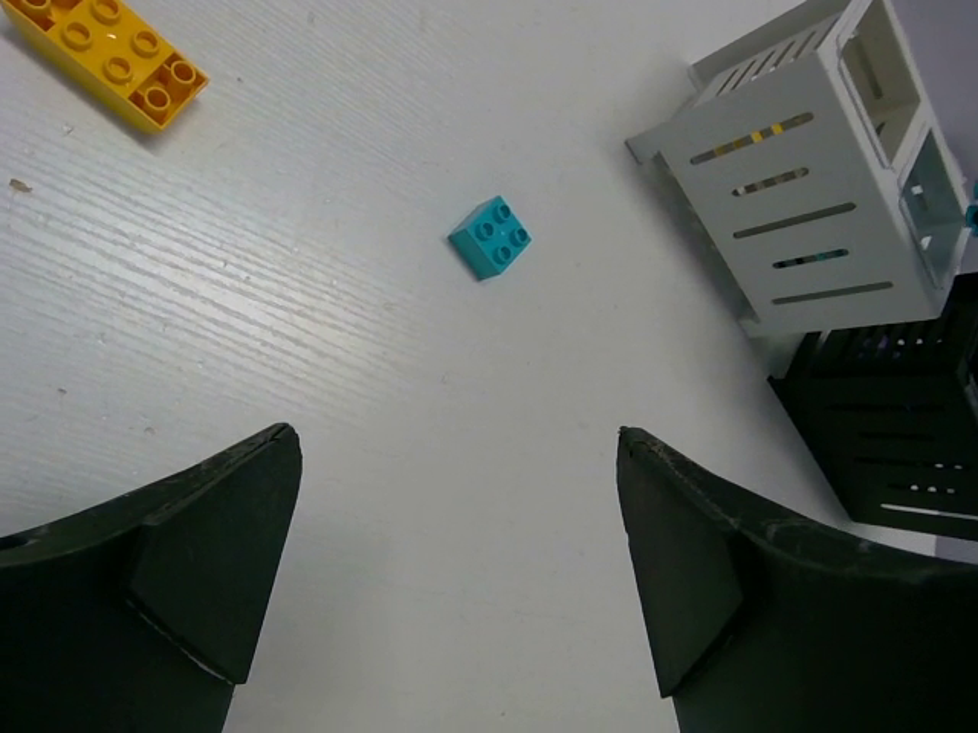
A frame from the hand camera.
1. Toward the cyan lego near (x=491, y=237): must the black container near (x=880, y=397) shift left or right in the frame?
Left.
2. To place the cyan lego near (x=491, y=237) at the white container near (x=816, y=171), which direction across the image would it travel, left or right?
Right.
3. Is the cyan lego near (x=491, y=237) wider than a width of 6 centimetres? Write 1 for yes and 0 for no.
0
